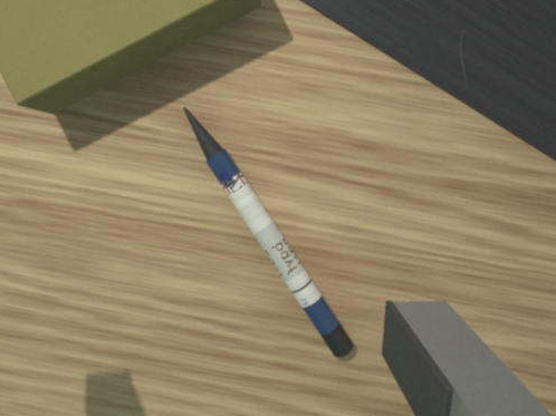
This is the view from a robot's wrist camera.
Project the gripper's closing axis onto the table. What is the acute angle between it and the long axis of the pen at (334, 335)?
58°
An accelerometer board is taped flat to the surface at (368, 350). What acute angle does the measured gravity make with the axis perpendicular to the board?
0°
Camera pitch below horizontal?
84°
